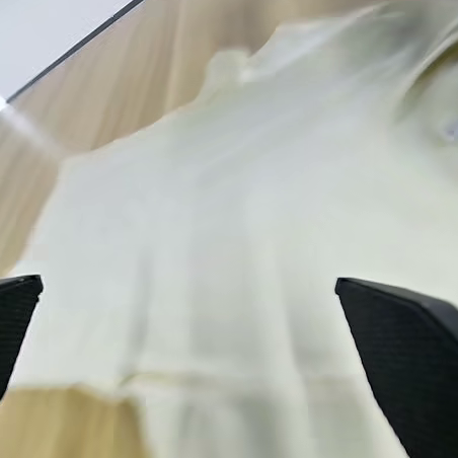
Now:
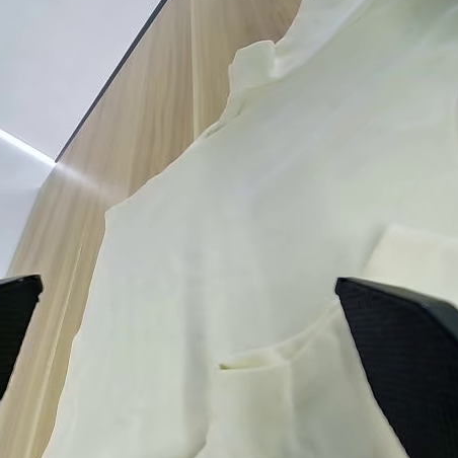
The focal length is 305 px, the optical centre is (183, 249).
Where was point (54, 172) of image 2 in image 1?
[1, 116]
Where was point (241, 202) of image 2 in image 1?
[198, 171]
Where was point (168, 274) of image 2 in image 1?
[122, 220]
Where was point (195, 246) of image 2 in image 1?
[151, 201]
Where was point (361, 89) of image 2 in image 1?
[302, 107]
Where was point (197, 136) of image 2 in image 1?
[168, 113]
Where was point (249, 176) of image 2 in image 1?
[208, 153]
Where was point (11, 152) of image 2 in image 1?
out of view
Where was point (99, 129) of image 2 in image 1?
[65, 85]
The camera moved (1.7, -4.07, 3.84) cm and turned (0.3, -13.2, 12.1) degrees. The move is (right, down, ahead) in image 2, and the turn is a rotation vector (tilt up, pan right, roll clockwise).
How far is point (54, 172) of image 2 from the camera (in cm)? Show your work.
Match in image 1: (1, 116)
Lens distortion: small
With the camera's turn undone = (1, 116) rotated by (-0.3, 13.2, -12.1) degrees = (66, 162)
Parallax in x = 66 - 54 = 12 px
Pixels from centre = 66 - 183 = -117 px
Depth = (focal length × move right - pixels from centre × move ahead) / parallax = (305 × 1.7 - (-117) × 3.84) / 12 = (518.5 - (-449.28)) / 12 = 967.78 / 12 = 80.6 cm
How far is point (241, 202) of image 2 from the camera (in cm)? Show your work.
Match in image 1: (198, 171)
Lens distortion: small
With the camera's turn undone = (198, 171) rotated by (-0.3, 13.2, -12.1) degrees = (252, 161)
Parallax in y = 161 - 202 = -41 px
Pixels from centre = 161 - 249 = -88 px
Depth = (focal length × move down - pixels from centre × move ahead) / parallax = (305 × (-4.07) - (-88) × 3.84) / (-41) = (-1241.35 - (-337.92)) / (-41) = -903.43 / (-41) = 22.0 cm
